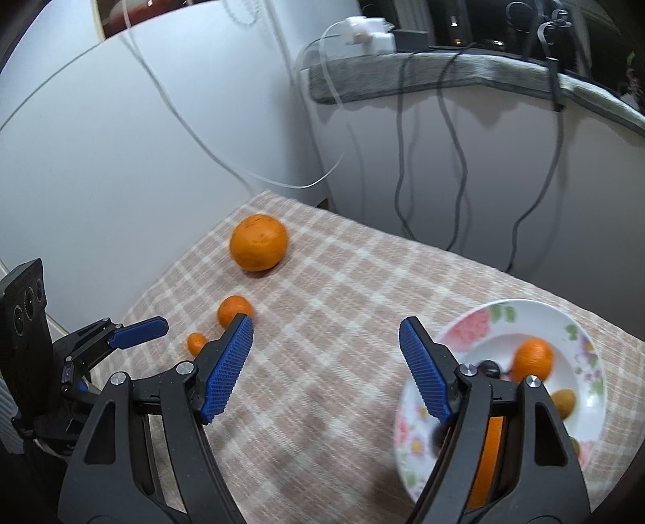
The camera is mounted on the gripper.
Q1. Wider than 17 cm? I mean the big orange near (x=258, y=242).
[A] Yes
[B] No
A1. [B] No

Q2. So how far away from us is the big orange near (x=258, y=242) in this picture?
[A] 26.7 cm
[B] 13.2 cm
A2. [A] 26.7 cm

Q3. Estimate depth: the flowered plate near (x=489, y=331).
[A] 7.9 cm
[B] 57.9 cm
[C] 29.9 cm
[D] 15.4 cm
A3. [D] 15.4 cm

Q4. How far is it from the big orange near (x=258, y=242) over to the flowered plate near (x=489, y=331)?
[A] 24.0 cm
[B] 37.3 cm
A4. [A] 24.0 cm

